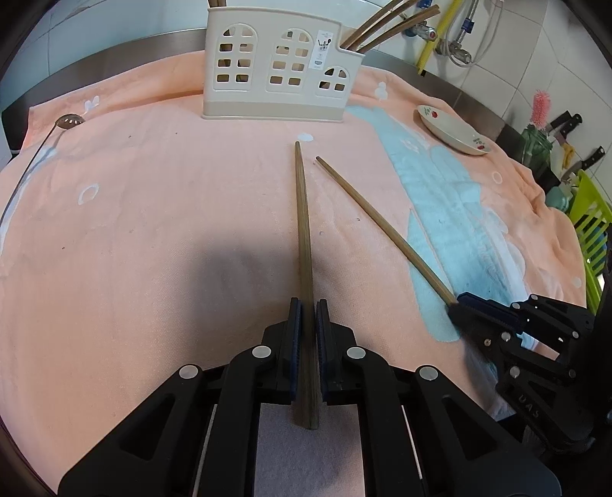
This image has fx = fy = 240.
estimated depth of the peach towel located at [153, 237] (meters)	0.13
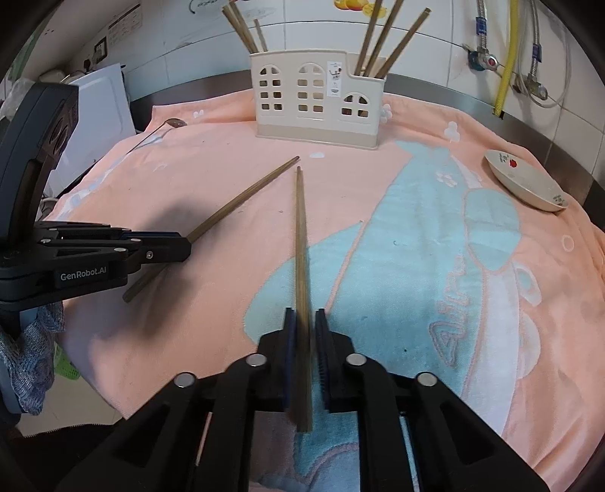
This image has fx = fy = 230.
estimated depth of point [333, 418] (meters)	0.09
